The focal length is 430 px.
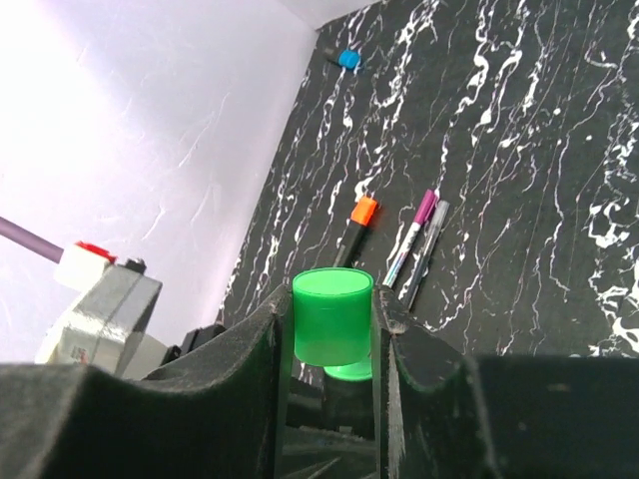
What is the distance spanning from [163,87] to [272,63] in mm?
214

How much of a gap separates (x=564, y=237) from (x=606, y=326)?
0.281 ft

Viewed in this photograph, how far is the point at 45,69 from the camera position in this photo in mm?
614

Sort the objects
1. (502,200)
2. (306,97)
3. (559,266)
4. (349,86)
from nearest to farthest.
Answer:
(559,266) < (502,200) < (349,86) < (306,97)

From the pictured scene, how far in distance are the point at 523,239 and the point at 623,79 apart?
17.2 centimetres

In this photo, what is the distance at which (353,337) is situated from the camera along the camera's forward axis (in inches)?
5.36

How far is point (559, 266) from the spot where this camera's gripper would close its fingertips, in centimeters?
29.5

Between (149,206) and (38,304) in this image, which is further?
(149,206)

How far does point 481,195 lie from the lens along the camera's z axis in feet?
1.462

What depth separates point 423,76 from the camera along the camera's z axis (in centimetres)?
57.7

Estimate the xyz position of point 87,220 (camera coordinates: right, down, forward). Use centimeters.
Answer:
(-33.6, -2.8, 65.8)

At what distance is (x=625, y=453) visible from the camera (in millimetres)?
28

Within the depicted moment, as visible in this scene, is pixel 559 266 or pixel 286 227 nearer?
pixel 559 266

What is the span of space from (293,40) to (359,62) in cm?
20.9

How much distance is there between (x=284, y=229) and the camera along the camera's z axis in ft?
2.290

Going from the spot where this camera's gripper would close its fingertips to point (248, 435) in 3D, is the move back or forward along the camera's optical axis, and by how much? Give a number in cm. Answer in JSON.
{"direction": "back", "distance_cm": 7.7}

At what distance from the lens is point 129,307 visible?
180 mm

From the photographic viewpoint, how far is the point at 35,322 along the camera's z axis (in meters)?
0.630

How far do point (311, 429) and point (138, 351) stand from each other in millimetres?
92

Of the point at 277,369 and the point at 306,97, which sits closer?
the point at 277,369

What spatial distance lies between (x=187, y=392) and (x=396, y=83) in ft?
2.065

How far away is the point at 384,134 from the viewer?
596mm

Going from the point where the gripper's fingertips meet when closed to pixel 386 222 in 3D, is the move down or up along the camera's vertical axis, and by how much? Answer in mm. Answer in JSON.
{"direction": "up", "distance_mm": 41}

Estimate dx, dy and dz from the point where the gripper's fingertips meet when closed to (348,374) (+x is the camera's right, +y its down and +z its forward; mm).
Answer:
(9, 44, 51)

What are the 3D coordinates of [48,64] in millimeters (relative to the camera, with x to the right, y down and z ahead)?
(-365, -237, 616)

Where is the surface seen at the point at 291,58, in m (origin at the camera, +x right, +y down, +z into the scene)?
(-0.053, -0.351, 0.846)

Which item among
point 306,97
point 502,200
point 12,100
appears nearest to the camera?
point 502,200
